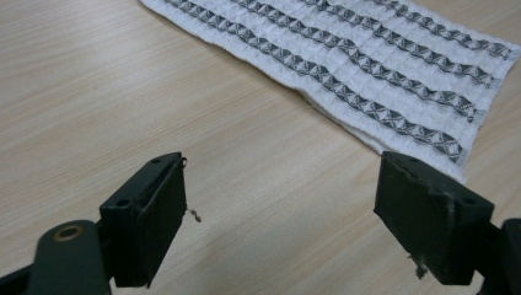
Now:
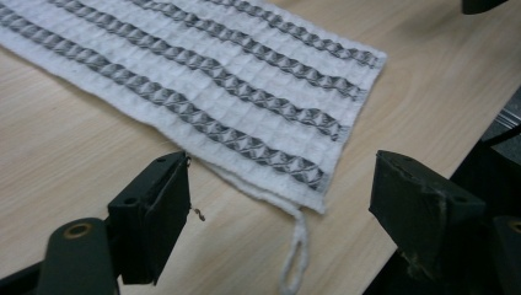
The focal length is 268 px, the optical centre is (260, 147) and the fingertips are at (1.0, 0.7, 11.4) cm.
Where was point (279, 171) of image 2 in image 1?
[420, 141]
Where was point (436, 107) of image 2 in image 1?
out of view
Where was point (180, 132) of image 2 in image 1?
[325, 98]
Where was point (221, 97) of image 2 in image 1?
[357, 74]
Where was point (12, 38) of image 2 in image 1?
[174, 12]
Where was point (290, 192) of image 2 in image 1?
[433, 160]
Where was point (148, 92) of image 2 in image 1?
[291, 63]
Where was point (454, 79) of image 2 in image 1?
out of view
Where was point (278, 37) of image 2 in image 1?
[405, 25]
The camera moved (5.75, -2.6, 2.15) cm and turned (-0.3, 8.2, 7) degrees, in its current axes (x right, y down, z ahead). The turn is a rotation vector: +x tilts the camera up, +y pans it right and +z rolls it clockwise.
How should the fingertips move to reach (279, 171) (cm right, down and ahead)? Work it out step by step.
In image 1: (420, 141)
Lens distortion: small
Corrected for the turn = (420, 141) rotated by (0.3, -8.2, -7) degrees = (370, 124)
Parallax in x = 370 - 279 = 91 px
Pixels from centre = 370 - 260 = 110 px
Depth = (focal length × move right - pixels from centre × move ahead) / parallax = (268 × 5.75 - 110 × 2.15) / 91 = (1541 - 236.5) / 91 = 1304.5 / 91 = 14.3 cm
Right of the camera = (x - centre x) × depth / focal length = (279 - 260) × 14.3 / 268 = 1.0 cm
Down from the camera = (y - centre y) × depth / focal length = (171 - 147) × 14.3 / 268 = 1.3 cm
From the fingertips = (right, down, depth) - fingertips = (1.0, 1.3, 14.3) - (1.0, 0.7, 11.4) = (0.0, 0.6, 2.9) cm
Is that point where the fingertips would close? no
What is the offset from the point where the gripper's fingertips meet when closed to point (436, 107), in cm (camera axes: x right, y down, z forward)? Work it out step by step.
In image 1: out of view, so can't triangulate
Estimated depth ≈ 17.6 cm
Right of the camera ≈ 11.7 cm
Down from the camera ≈ -2.7 cm
From the fingertips = (right, down, depth) - fingertips = (11.7, -2.7, 17.6) - (1.0, 0.7, 11.4) = (10.7, -3.4, 6.2) cm
Is that point where the fingertips would close? no
